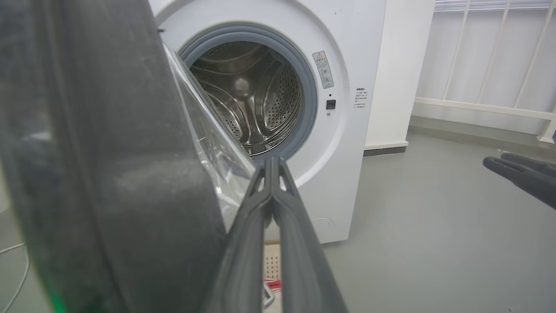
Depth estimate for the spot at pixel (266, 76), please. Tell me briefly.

0.81 m from the camera.

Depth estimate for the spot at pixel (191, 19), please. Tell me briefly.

0.40 m from the camera.

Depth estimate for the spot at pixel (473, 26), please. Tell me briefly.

1.34 m from the camera.

